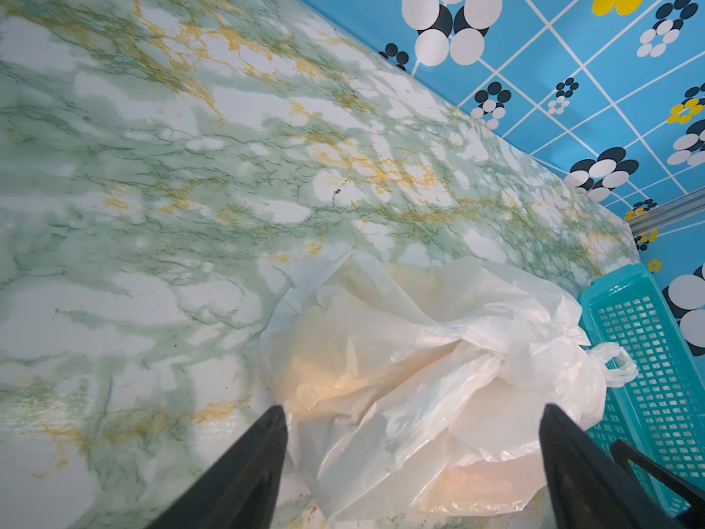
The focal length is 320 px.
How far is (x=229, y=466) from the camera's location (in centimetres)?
8.0

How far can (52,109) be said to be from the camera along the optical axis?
0.274 m

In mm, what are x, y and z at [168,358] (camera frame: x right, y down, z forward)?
(-123, 59, 255)

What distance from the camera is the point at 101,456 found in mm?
229

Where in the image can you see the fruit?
(331, 382)

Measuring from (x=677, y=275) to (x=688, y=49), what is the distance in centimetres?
49.4

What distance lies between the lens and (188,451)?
0.244 metres

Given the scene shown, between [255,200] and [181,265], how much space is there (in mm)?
81

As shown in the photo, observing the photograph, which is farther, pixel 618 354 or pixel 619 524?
pixel 618 354

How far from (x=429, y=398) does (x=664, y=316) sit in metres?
0.495

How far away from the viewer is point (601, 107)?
19.32 inches

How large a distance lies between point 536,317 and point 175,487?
0.840ft

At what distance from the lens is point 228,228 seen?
11.73 inches

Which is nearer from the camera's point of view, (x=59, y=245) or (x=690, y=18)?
(x=59, y=245)

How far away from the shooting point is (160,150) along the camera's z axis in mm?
295

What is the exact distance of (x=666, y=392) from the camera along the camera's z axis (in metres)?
0.427

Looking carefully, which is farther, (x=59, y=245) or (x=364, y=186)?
(x=364, y=186)

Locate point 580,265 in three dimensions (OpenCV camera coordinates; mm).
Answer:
(431, 3, 532)
